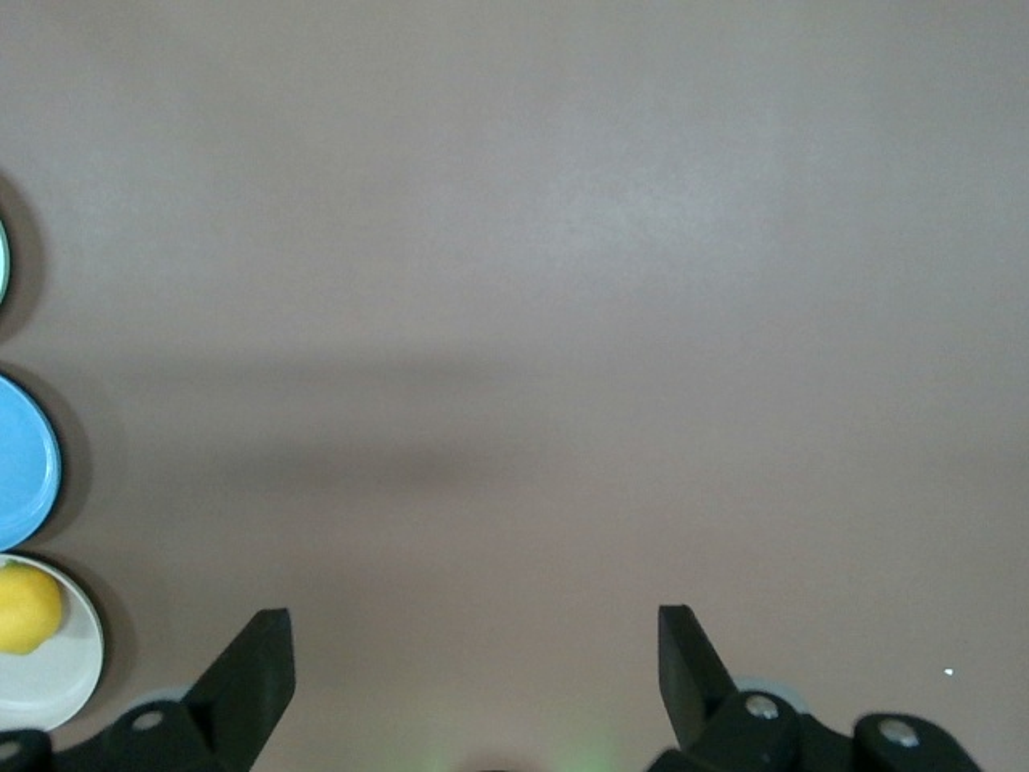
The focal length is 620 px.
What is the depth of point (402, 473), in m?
0.62
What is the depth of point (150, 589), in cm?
64.6
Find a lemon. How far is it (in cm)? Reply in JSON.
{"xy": [28, 608], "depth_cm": 59.8}
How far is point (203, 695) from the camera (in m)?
0.12
